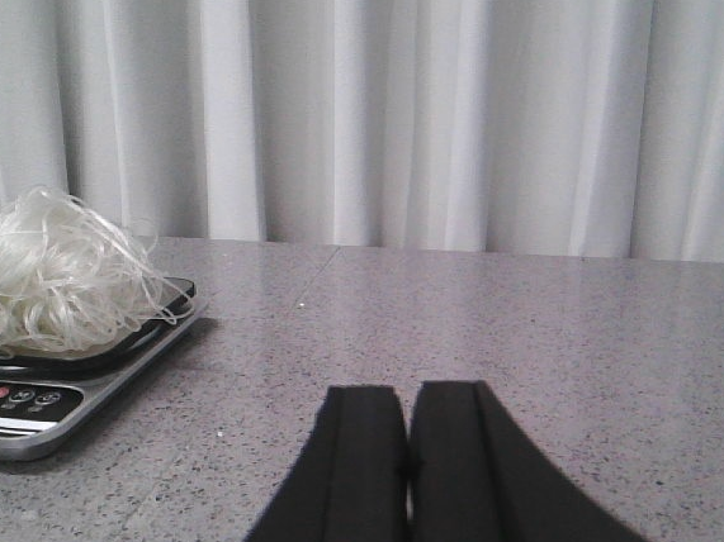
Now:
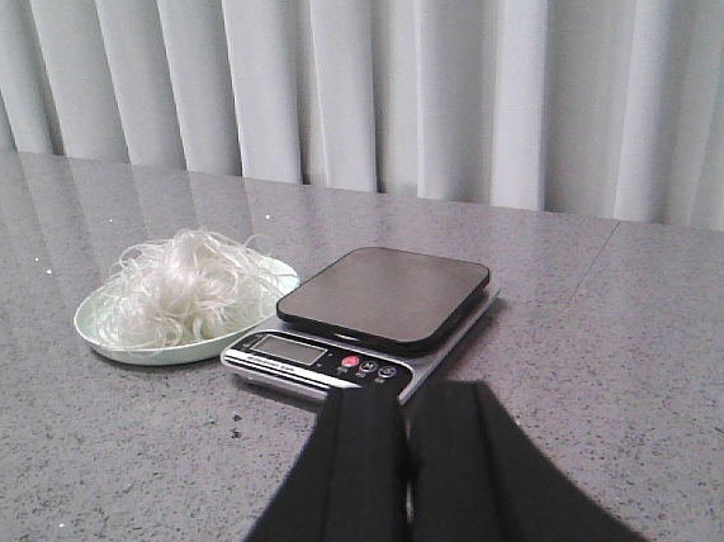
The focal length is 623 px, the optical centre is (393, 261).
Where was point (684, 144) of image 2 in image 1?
[389, 172]
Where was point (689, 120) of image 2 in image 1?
[391, 149]
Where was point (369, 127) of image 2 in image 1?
[59, 157]
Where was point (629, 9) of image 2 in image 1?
[329, 42]
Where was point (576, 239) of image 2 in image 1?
[296, 263]
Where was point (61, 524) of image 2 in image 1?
out of view
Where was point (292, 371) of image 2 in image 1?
out of view
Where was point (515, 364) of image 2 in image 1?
[223, 377]
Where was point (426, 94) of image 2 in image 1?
[126, 118]
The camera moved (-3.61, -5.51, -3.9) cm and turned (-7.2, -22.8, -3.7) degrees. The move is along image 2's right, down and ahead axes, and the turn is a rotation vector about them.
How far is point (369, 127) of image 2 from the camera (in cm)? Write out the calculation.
Same point in image 1: (59, 157)
Lens distortion: small
Without the rotation = (59, 157) rotated by (7.2, 22.8, 3.7) degrees = (338, 78)
Parallax in y = 78 − 127 = -49 px
Pixels from centre = 78 − 261 = -183 px
Depth = (focal length × move down − pixels from centre × move ahead) / parallax = (623 × (-5.51) − (-183) × (-3.9)) / (-49) = (-3432.73 − 713.7) / (-49) = -4146.43 / (-49) = 84.6 cm
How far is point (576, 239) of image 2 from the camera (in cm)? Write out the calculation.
Same point in image 1: (296, 263)
Lens distortion: small
Without the rotation = (296, 263) rotated by (7.2, 22.8, 3.7) degrees = (551, 184)
Parallax in y = 184 − 239 = -55 px
Pixels from centre = 184 − 261 = -77 px
Depth = (focal length × move down − pixels from centre × move ahead) / parallax = (623 × (-5.51) − (-77) × (-3.9)) / (-55) = (-3432.73 − 300.3) / (-55) = -3733.03 / (-55) = 67.9 cm
